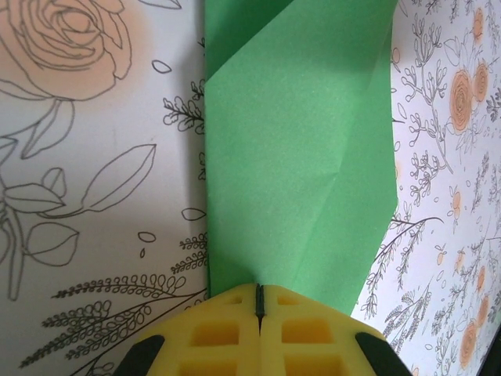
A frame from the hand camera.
wrist view, how much up or down to line the jaws with the green paper at (297, 157) (cm)? Number only. Positive means down. -> -4.2
Identify whether the green paper at (297, 157) is left or right of the gripper in the image. -> right
Quick one: depth of the green paper at (297, 157) (cm)? Number only. -> 8.7
